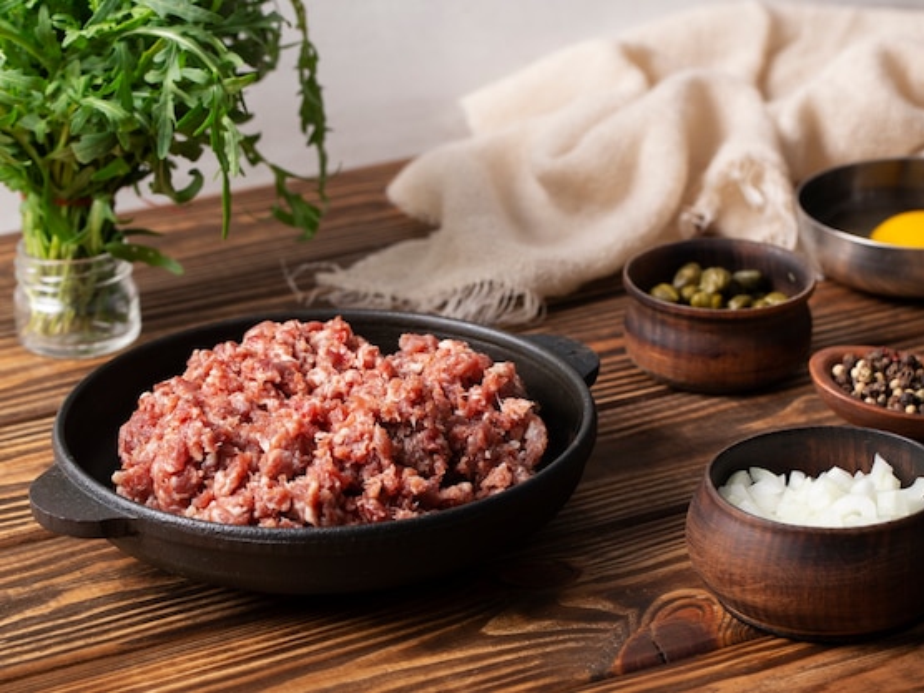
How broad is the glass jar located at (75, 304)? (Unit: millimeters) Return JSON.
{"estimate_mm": 60}
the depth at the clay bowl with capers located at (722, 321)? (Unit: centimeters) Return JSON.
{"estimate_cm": 100.5}
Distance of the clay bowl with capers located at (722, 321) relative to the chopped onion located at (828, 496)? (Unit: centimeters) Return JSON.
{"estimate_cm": 18.7}
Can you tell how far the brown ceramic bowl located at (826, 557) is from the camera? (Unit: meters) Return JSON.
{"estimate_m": 0.795}
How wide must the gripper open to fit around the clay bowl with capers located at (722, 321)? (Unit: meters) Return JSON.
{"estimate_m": 0.085}
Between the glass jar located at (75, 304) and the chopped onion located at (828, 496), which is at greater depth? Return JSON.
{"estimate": "glass jar"}
